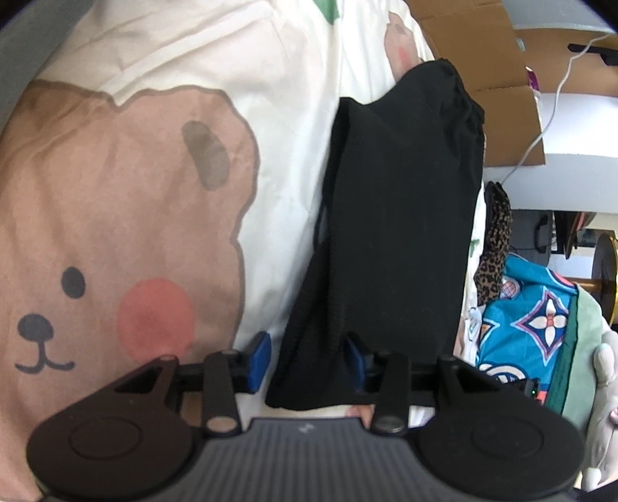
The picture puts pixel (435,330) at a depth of 31cm.
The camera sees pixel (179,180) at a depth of 11cm.
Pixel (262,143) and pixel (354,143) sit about 7cm from each other.
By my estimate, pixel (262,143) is 14cm from the camera.
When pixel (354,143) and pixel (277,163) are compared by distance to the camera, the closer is pixel (277,163).
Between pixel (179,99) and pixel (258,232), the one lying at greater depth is pixel (258,232).
